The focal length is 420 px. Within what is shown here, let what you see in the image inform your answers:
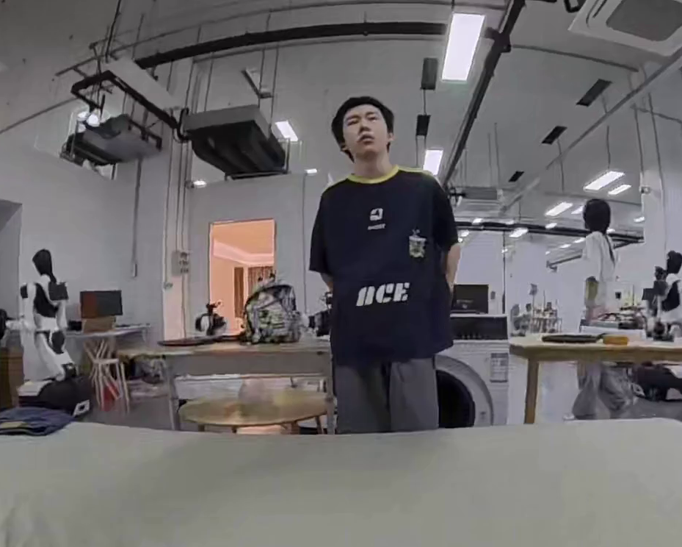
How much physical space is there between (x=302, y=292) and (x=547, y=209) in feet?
19.695

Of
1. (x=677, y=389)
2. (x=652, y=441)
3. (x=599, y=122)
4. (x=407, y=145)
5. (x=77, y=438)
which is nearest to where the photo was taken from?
(x=652, y=441)

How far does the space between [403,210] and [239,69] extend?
6.925m

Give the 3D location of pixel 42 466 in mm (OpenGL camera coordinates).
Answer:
(-643, -348, -671)

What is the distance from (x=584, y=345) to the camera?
1.421m

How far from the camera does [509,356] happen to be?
1515mm

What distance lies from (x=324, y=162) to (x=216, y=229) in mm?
3825

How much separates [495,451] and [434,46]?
7097 mm

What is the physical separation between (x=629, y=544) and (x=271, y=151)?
21.253 ft

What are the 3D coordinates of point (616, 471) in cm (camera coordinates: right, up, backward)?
(49.9, -33.8, -57.9)

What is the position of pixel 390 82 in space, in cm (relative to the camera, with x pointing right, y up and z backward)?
(82.3, 369.6, -759.4)

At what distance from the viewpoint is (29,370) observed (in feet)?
13.177

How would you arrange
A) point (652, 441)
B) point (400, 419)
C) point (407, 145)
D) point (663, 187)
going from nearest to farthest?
point (652, 441) < point (400, 419) < point (663, 187) < point (407, 145)

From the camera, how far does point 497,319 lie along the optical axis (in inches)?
56.67

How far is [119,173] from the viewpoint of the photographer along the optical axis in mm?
6250

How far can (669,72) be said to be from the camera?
4.129 m

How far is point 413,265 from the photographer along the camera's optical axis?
1.254 metres

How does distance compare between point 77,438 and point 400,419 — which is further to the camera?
point 400,419

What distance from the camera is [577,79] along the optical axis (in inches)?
256.50

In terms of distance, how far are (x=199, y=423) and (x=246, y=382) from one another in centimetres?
41.8

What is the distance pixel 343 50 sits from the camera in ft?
21.455

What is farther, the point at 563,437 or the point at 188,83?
the point at 188,83

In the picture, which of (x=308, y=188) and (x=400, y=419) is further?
(x=308, y=188)
